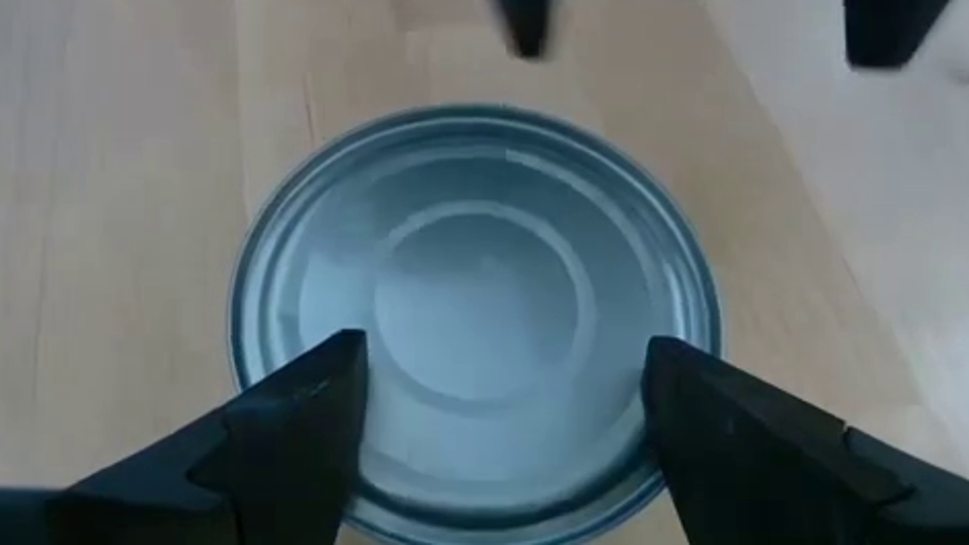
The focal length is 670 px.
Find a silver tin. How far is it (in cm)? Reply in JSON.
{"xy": [474, 328], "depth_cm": 11.7}
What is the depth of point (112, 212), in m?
0.155
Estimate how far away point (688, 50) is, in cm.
18.6
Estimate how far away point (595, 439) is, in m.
0.108
